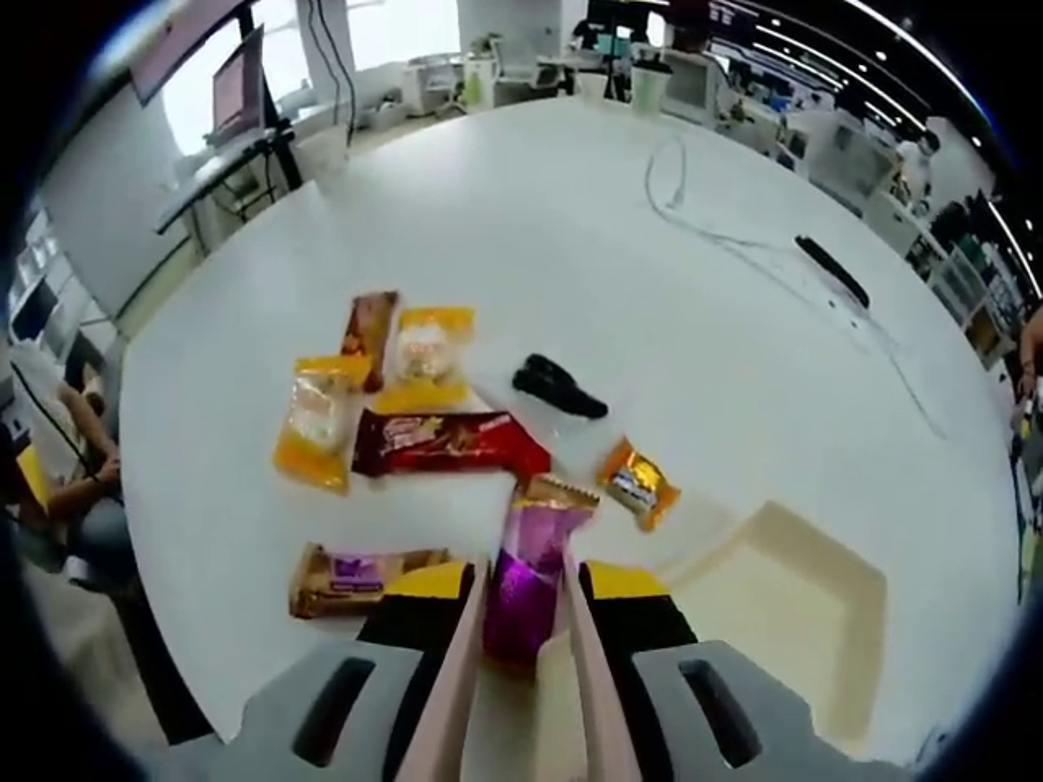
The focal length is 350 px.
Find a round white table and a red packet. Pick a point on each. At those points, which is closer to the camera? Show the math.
Round white table: at (538, 196), depth ≈ 29.5 cm
Red packet: at (445, 443), depth ≈ 15.7 cm
Compare the depths: 15.7 < 29.5
Closer: red packet
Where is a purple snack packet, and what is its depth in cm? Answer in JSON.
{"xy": [532, 562], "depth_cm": 12.6}
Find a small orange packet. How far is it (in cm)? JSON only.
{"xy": [639, 484], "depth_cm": 14.9}
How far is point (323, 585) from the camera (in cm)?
11.5
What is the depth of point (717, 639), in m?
0.12
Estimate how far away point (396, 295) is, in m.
0.21
